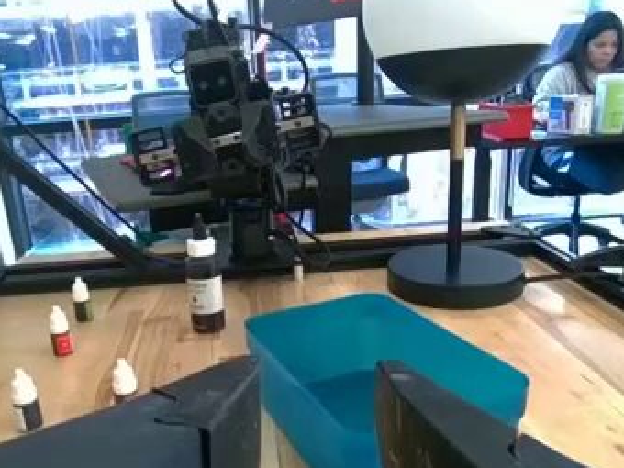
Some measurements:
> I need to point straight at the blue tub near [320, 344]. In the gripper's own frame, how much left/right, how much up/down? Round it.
It's 3 cm to the right and 16 cm down.
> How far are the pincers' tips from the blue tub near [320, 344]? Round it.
Around 38 cm, I'd say.
